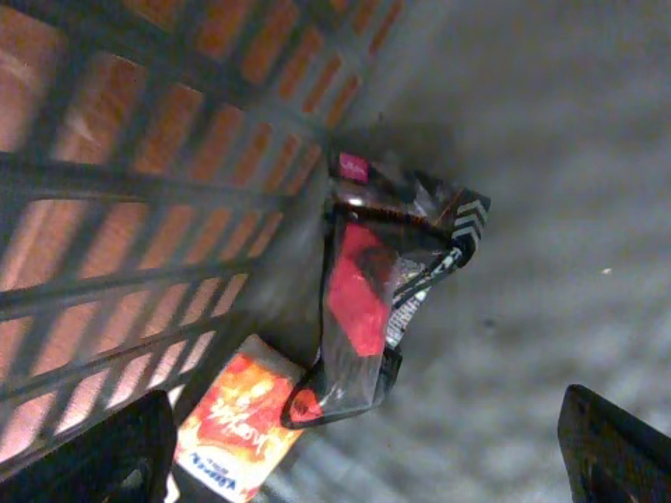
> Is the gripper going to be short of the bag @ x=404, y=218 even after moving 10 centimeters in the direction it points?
Yes
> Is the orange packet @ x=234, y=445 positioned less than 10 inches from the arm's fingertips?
Yes
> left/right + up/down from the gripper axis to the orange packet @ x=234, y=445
6.8 centimeters to the left and 11.6 centimeters down
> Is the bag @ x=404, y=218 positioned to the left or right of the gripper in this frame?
Right
